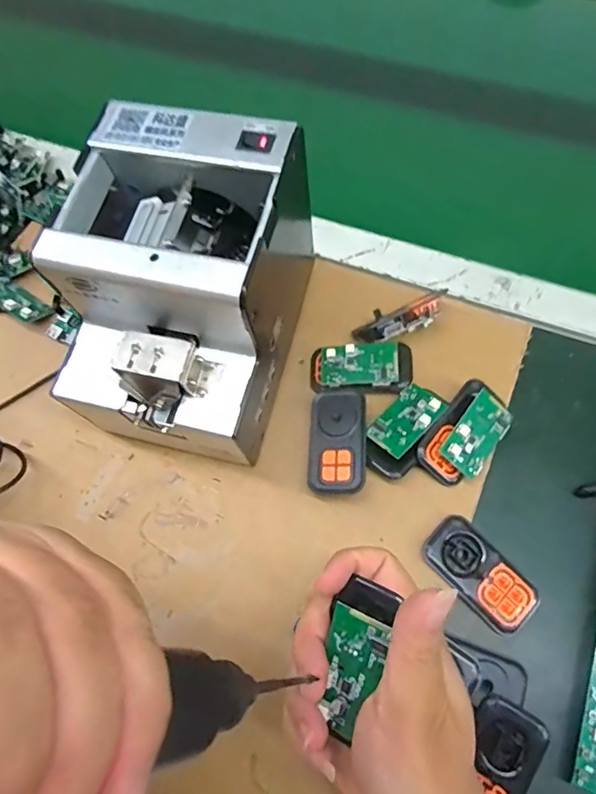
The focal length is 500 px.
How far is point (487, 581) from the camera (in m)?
0.321
